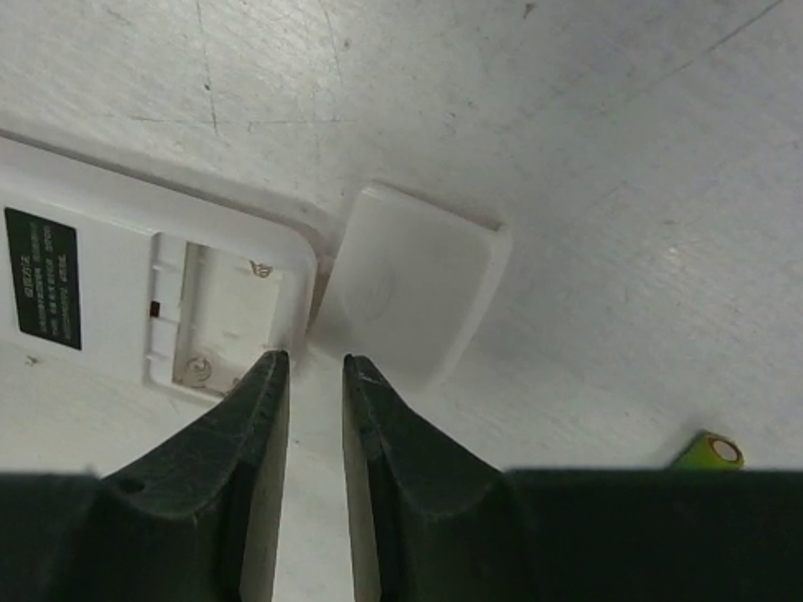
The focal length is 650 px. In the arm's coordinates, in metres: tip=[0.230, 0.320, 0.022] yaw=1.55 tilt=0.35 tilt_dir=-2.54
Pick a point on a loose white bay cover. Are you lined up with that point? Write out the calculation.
Loose white bay cover: pixel (407, 285)
Where the gripper would land: (326, 331)
Gap right in the picture ≈ 0.019 m
Gap up in the picture ≈ 0.018 m
Picture right, in the arm's axes = (cos(yaw), sin(yaw)) = (cos(1.55), sin(1.55)) = (0.021, 1.000)
Picture up, in the arm's axes = (-sin(yaw), cos(yaw)) = (-1.000, 0.021)
Move = gap right × picture right + gap up × picture up = 0.019 × (0.021, 1.000) + 0.018 × (-1.000, 0.021) = (-0.018, 0.019) m
Target = tip + move = (0.230, 0.320) + (-0.018, 0.019) = (0.212, 0.339) m
Length of the move = √((-0.018)² + 0.019²) = 0.026 m
Lined up (within 0.02 m)? 0.026 ≥ 0.02, so no
